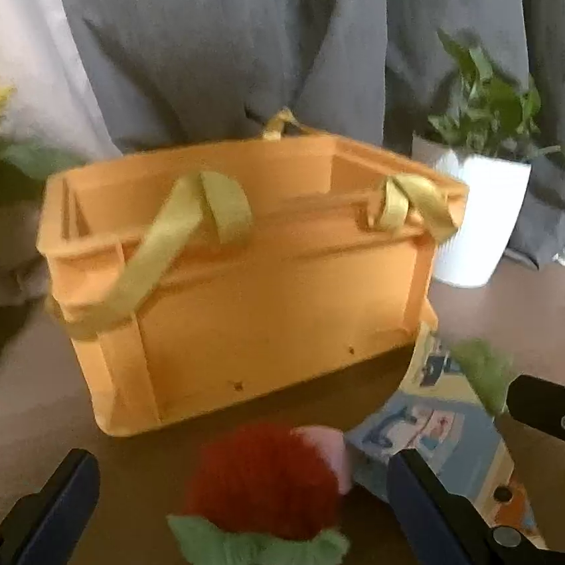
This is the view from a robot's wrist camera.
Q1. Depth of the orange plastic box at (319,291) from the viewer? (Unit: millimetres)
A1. The depth is 262 millimetres.

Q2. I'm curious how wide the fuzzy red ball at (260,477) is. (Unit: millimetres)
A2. My estimate is 65 millimetres.

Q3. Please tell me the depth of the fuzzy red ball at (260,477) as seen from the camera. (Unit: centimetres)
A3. 16.4 centimetres.

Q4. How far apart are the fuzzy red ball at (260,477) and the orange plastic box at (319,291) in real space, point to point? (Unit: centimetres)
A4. Somewhere around 14.0 centimetres.

